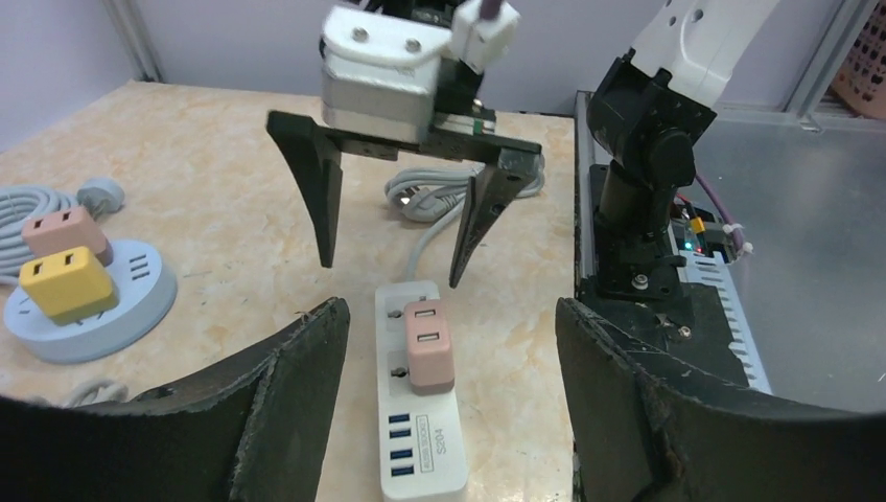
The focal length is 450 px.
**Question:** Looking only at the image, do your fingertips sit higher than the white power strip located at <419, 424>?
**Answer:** Yes.

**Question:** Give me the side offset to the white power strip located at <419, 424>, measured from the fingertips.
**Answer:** 2 cm left.

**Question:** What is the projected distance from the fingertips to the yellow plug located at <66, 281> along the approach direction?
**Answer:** Roughly 10 cm.

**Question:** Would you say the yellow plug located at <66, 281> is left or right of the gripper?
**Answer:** Left.

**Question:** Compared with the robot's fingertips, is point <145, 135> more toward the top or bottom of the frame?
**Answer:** Top.

